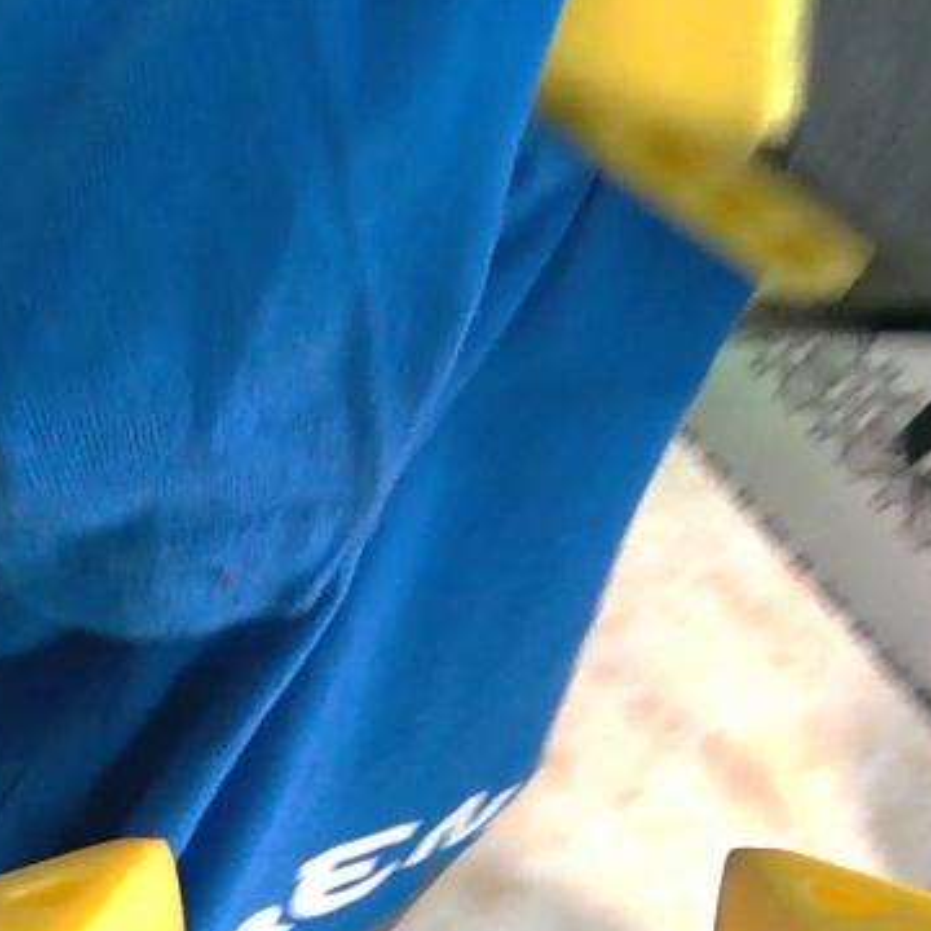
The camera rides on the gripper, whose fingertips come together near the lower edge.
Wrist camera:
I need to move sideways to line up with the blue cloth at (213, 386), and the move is 22 mm left.
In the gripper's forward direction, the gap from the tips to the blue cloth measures 22 mm.
